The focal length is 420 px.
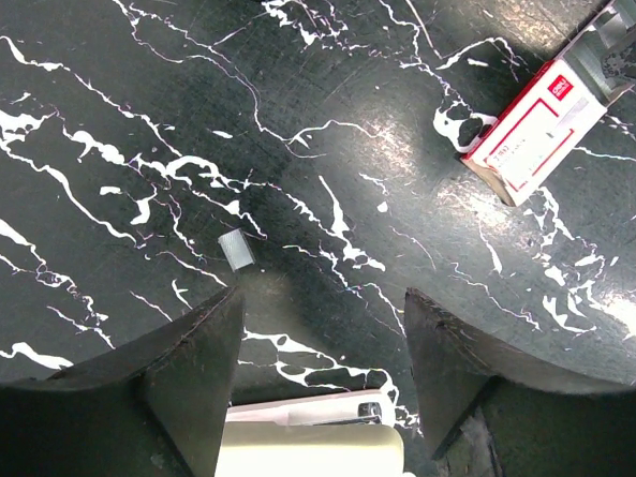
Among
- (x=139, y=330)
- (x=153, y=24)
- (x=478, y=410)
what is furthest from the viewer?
(x=139, y=330)

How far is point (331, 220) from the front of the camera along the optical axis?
9.23 inches

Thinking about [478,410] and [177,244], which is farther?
[177,244]

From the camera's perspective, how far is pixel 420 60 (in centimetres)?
22.0

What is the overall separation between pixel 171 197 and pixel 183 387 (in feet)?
0.53

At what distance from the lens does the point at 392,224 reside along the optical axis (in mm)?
235

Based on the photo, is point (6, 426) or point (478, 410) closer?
point (6, 426)

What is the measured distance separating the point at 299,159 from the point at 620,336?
0.729 feet

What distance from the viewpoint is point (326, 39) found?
21.8cm

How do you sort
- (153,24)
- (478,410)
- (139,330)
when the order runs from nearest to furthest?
(478,410), (153,24), (139,330)

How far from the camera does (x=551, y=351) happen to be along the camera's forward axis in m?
0.25

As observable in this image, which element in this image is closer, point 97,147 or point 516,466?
point 516,466

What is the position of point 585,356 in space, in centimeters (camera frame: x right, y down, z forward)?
(16.5, 7.3, 25.1)

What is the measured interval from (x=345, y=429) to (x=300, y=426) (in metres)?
0.03

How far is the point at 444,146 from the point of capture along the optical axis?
228 mm

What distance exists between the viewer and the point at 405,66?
0.22m

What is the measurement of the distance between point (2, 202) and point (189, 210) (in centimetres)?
10.2

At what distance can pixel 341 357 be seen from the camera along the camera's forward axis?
0.25 metres

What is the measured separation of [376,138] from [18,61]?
0.19 m

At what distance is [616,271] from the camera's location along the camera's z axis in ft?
0.79

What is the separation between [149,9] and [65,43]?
4.7 centimetres

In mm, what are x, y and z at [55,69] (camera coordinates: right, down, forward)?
(-136, -88, 219)

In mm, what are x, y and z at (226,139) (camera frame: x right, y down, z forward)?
(-49, -53, 226)
